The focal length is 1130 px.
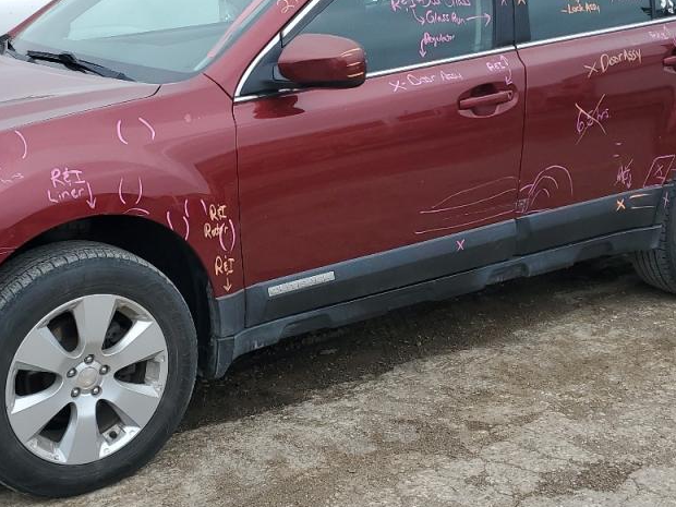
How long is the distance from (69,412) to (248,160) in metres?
0.96

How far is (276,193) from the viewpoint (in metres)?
3.67

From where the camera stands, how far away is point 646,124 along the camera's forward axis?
15.4 feet

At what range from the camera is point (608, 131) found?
458 centimetres

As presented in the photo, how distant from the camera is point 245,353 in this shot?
412 centimetres

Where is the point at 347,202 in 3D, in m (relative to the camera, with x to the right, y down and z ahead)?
(0.03, -0.17, 3.86)

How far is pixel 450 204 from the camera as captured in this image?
4.16 meters

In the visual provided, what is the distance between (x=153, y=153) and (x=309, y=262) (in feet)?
2.32

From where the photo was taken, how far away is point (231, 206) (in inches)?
141

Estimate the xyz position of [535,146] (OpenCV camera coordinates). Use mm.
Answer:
(740, -404, 4356)

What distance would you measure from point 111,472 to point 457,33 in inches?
78.6

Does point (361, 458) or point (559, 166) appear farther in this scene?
point (559, 166)

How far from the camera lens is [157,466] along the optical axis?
366 cm

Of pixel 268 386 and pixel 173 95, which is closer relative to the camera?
pixel 173 95

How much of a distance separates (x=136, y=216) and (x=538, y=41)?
1.83 metres

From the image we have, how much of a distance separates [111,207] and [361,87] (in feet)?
3.43

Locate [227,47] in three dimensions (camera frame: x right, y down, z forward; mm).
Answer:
(-364, -678, 3692)

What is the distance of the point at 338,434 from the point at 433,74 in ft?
4.29

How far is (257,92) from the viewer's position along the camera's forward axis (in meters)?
3.64

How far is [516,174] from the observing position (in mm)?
4324

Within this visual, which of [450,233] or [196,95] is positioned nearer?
[196,95]
